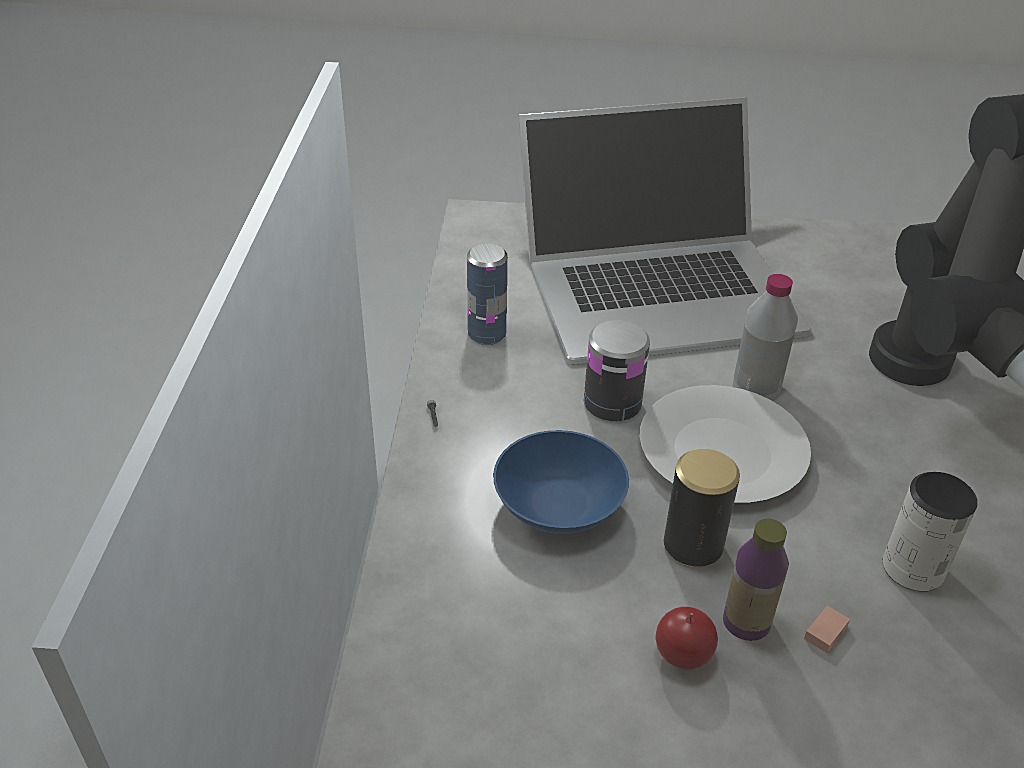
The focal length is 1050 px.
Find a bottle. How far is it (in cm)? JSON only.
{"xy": [757, 582], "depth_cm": 101.3}
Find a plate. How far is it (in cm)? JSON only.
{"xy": [732, 432], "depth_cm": 130.1}
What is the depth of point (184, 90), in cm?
360.7
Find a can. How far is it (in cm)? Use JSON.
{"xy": [487, 293], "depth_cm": 137.0}
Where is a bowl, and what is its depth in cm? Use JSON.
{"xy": [561, 481], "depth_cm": 123.2}
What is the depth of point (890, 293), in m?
1.54
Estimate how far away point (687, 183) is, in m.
1.58
